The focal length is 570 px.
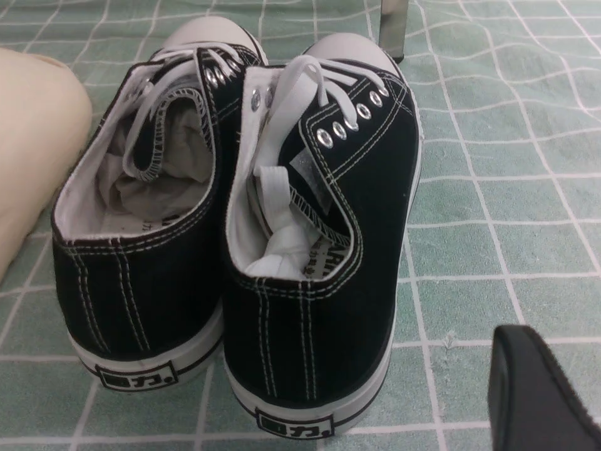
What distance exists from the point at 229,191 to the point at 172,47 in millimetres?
119

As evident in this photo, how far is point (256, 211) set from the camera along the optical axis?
25.1cm

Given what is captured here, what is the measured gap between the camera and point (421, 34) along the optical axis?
0.49 m

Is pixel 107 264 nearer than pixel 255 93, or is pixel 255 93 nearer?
pixel 107 264

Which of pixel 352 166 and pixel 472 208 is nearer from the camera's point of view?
pixel 352 166

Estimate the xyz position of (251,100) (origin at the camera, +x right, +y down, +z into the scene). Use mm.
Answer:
(-22, -55, 254)

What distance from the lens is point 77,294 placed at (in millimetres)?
213

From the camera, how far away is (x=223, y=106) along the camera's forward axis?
0.26m

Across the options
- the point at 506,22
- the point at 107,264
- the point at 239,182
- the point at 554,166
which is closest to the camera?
the point at 107,264

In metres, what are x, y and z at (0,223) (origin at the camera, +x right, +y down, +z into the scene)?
(-0.152, -0.001, 0.301)

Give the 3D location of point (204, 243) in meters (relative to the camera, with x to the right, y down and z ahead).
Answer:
(-0.039, 0.007, 0.232)

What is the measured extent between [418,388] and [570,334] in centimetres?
8.1

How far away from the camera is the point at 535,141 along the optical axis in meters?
0.38

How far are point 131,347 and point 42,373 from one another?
6.1 cm

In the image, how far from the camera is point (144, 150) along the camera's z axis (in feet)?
0.93

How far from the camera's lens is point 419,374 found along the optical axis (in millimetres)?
250

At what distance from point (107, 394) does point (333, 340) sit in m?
0.11

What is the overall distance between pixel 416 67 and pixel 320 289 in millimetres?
317

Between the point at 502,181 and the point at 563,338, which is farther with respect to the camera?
the point at 502,181

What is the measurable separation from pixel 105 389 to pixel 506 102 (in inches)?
12.87

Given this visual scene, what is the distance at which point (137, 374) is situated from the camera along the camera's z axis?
238mm

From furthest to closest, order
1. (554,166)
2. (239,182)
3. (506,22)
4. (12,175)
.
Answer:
(506,22), (554,166), (12,175), (239,182)

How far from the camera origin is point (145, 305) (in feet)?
0.71
